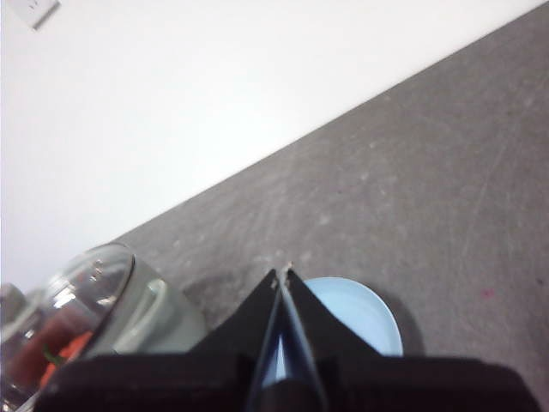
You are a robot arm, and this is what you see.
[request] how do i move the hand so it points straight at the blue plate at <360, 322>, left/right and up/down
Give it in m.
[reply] 0.071 m right and 0.149 m down in the gripper's frame.
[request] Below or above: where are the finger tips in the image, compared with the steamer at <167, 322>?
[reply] The finger tips appear above the steamer at <167, 322> in the image.
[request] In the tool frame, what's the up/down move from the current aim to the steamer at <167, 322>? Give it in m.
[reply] Around 0.159 m down, I think.
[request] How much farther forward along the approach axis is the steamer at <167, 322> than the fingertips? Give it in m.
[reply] About 0.181 m, forward only.
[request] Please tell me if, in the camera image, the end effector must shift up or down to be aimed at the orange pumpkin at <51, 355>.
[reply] Shift down.
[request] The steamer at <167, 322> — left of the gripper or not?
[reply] yes
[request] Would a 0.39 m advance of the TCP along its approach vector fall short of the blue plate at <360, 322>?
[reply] no
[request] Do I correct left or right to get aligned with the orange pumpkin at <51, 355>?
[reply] That's left.
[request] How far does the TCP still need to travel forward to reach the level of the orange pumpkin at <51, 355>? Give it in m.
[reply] Roughly 0.227 m.
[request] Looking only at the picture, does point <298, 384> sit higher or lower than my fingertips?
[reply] In the picture, point <298, 384> appears lower than the fingertips.
